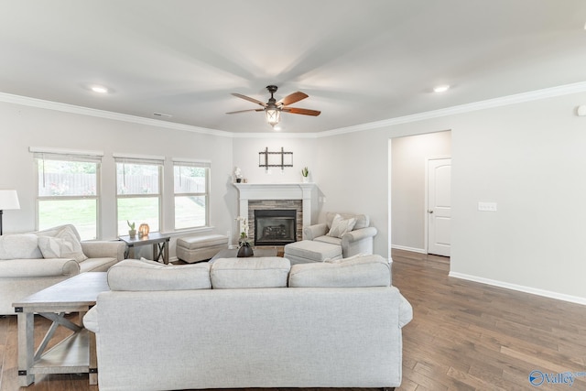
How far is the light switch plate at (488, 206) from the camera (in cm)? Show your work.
Edges: (477, 206), (496, 207)
Actual size ≈ 29.2 cm
Size in the image = √((496 − 477)² + (207 − 206)²) = 19 px
Focal length ≈ 260 px
Distance from the camera = focal length × actual size / size in the image = 260 × 29.2 / 19 = 399.6 cm
